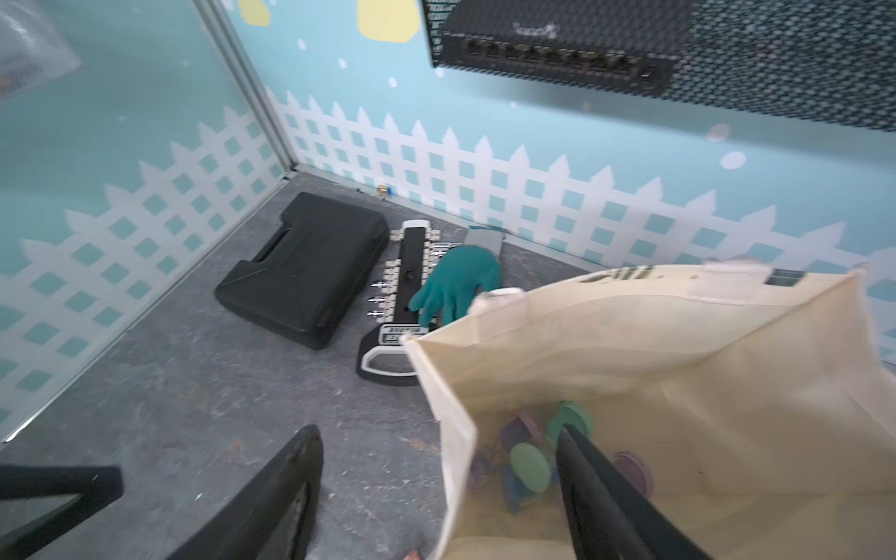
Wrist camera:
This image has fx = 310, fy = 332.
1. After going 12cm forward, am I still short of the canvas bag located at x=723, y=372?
Yes.
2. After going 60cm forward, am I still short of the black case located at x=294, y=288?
No.
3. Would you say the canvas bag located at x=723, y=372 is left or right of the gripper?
right
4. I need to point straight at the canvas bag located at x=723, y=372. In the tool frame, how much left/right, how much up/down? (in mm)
right 258 and down 117
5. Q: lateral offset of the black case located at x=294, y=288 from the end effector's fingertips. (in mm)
left 221
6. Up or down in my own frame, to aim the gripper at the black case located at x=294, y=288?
down
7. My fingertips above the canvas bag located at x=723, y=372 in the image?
No.
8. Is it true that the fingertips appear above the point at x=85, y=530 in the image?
Yes.
